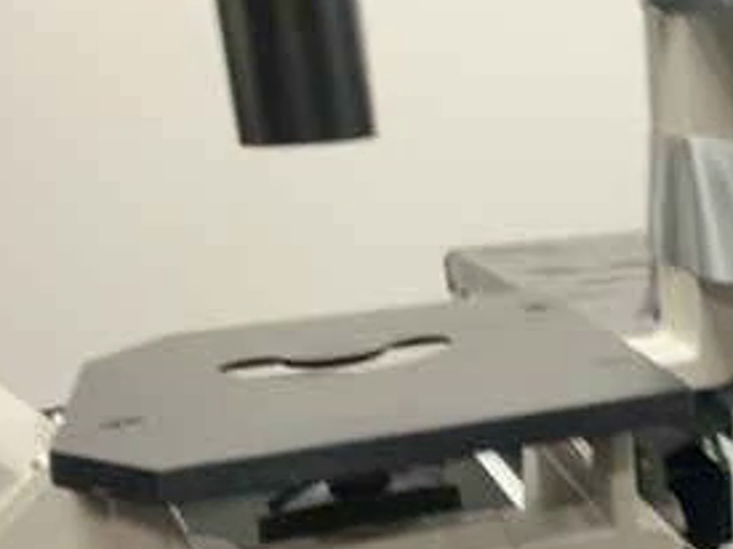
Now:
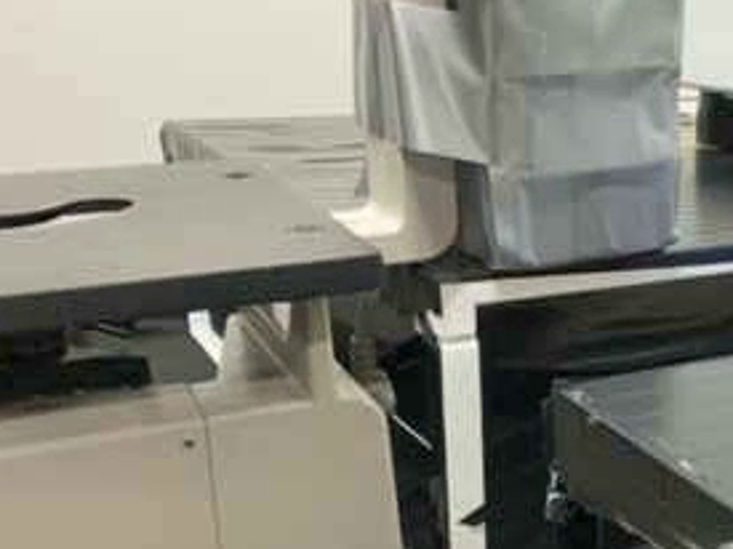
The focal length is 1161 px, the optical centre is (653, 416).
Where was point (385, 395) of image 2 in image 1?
[677, 520]
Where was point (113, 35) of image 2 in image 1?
[401, 172]
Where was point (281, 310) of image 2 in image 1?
[581, 438]
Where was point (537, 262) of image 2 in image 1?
out of view
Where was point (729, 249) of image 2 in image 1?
out of view
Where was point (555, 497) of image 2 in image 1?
out of view
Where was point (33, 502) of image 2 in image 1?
out of view
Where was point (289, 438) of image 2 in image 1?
out of view
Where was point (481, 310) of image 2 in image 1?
out of view
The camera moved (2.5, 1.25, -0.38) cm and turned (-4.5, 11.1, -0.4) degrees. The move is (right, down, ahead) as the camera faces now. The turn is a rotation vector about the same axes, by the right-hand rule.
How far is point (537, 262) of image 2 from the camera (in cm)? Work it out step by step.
In image 1: out of view, so can't triangulate
Depth by eye ≈ 43.3 cm
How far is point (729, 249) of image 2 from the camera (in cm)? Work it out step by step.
In image 1: out of view, so can't triangulate
Depth by eye ≈ 48.7 cm
